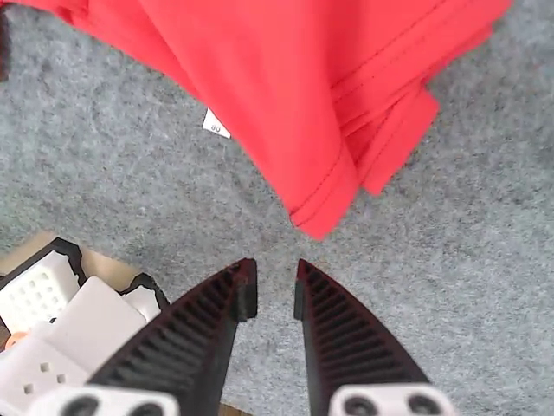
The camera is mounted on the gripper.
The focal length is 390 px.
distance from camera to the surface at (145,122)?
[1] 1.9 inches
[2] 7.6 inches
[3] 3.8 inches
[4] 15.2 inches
2

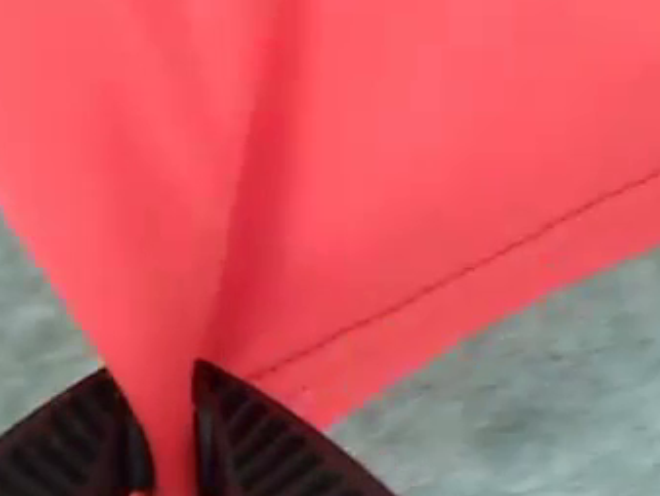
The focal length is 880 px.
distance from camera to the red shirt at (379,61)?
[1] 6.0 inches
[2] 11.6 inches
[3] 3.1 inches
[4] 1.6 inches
1

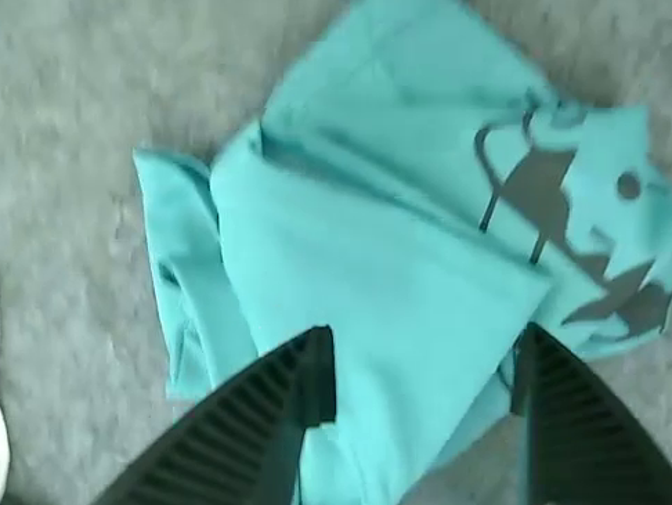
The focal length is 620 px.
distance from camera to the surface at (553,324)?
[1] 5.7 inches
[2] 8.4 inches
2

